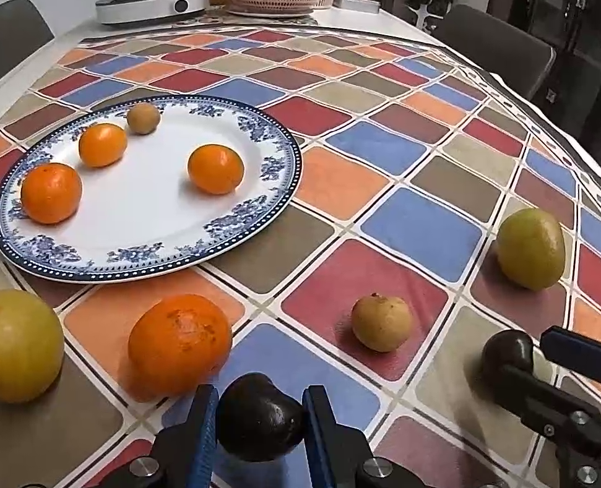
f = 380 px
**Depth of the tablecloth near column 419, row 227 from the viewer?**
About 0.237 m.

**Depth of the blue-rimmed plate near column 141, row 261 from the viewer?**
About 0.176 m.

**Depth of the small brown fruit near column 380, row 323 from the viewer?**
About 0.156 m.

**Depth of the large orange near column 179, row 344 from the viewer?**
About 0.123 m.

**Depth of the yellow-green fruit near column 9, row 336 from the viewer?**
About 0.107 m.

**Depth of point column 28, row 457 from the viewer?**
About 0.108 m.

